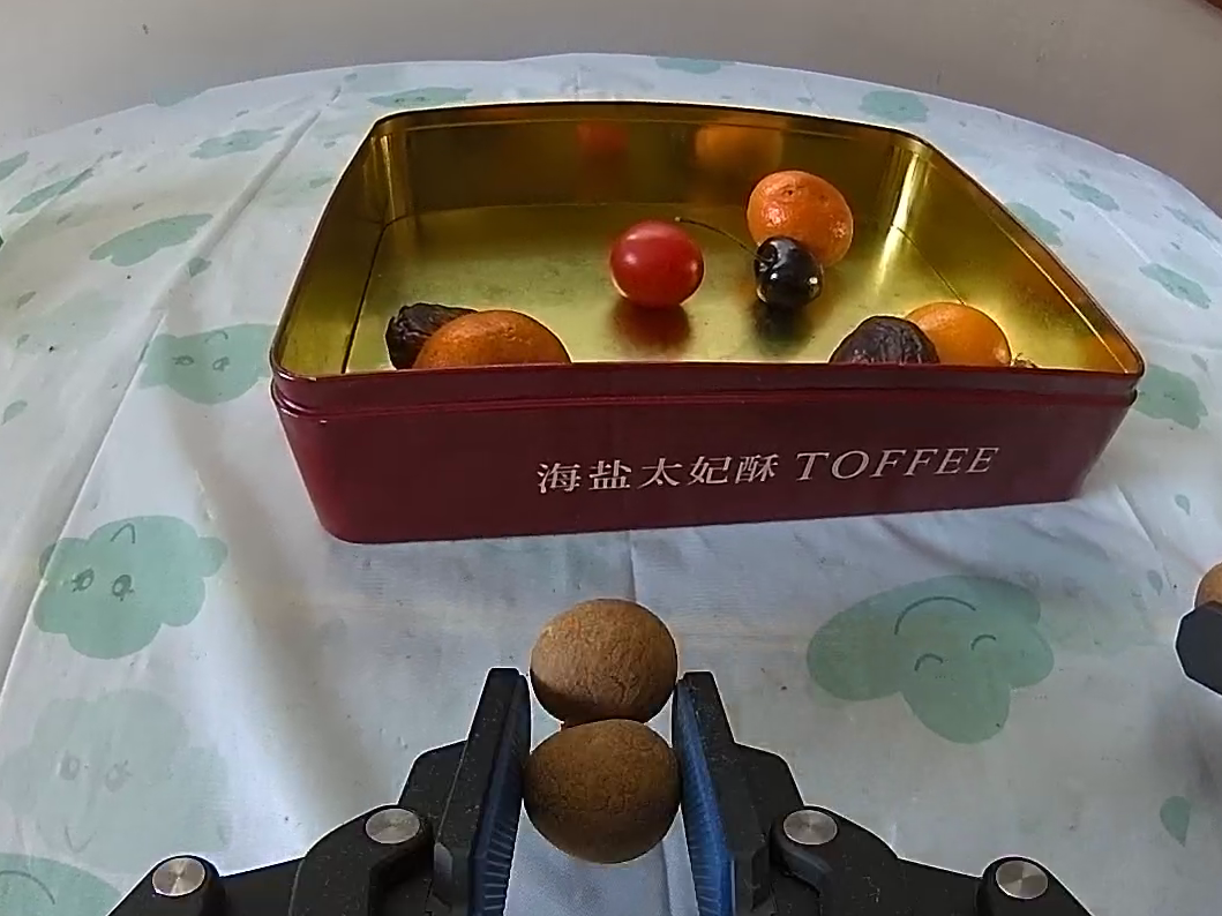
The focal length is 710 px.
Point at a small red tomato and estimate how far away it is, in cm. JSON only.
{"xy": [656, 263], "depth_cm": 22.3}
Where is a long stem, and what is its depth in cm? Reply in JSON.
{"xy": [785, 271], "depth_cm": 23.0}
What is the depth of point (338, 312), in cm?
20.2
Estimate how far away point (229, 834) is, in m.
0.121
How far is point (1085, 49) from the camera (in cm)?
50.1
